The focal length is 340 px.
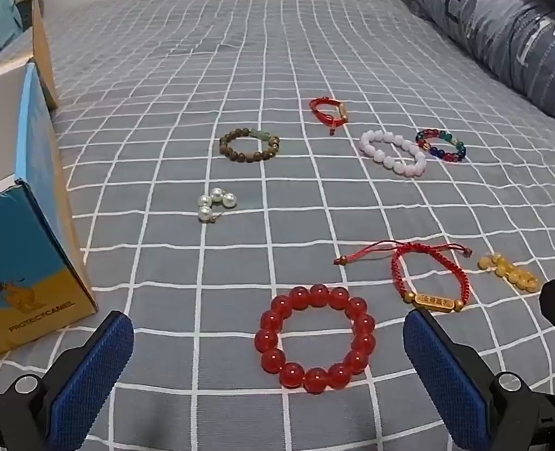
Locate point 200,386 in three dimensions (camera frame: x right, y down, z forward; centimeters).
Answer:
(-4.2, 8.8, 16.6)

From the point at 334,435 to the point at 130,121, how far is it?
391mm

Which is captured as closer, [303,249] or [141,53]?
[303,249]

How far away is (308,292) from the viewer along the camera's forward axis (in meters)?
0.21

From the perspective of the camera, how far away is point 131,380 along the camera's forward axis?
0.16 meters

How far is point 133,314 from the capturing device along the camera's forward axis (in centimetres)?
19.7

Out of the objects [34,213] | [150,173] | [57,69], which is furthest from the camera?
[57,69]

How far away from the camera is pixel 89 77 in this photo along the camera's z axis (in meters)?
0.52

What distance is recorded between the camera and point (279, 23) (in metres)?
0.79

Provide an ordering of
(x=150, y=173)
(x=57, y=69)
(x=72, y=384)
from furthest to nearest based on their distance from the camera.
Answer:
(x=57, y=69) → (x=150, y=173) → (x=72, y=384)

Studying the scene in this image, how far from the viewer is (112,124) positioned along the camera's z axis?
369 millimetres

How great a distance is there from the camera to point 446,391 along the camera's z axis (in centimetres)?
7.7

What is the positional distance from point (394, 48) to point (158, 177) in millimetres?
688

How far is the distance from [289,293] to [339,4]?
103.6cm

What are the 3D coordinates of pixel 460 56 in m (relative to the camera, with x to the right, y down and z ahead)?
(0.517, -0.470, 0.752)

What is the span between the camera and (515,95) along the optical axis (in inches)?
23.12

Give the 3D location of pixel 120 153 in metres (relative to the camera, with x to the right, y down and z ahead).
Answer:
(-0.165, -0.076, 0.321)

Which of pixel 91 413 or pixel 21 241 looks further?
pixel 21 241

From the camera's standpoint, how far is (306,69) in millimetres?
542

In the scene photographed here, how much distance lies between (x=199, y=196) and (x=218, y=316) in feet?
0.38

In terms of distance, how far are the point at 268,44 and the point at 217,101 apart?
1.079 feet

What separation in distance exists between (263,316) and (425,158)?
0.25 meters

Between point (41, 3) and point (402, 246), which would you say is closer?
point (402, 246)
